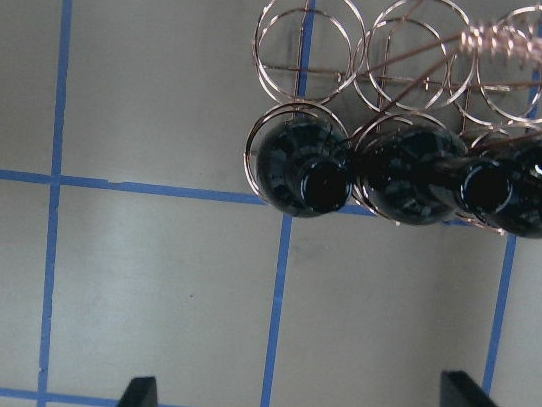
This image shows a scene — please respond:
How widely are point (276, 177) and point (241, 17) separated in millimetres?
223

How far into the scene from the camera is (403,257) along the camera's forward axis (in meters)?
0.487

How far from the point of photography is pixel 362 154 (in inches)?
14.41

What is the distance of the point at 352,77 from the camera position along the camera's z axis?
0.459 metres

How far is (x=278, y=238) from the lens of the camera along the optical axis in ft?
1.587

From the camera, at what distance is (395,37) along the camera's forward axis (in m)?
0.463

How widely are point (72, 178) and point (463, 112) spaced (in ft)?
1.324

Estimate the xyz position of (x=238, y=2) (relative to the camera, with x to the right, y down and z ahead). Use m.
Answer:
(-0.032, -0.199, 0.460)

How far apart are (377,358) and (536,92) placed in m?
0.320

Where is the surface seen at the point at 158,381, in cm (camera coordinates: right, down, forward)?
(-12.2, 19.3, 49.7)

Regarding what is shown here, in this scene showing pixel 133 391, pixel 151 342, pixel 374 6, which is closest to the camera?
pixel 133 391

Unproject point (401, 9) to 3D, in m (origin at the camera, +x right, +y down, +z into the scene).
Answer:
(0.129, -0.192, 0.461)

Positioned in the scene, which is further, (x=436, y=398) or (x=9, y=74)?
(x=436, y=398)

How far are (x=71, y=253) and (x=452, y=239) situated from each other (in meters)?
0.400

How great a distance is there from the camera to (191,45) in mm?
464

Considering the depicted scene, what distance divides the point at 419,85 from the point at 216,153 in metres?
0.216

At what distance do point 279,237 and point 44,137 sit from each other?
26.3 cm

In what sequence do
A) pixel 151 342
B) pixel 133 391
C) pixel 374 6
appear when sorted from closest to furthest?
1. pixel 133 391
2. pixel 374 6
3. pixel 151 342

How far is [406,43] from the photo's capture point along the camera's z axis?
464mm

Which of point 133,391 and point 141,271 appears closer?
point 133,391

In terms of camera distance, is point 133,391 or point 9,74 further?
point 9,74

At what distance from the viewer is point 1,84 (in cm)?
46.6

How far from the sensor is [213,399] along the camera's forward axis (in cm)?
50.0
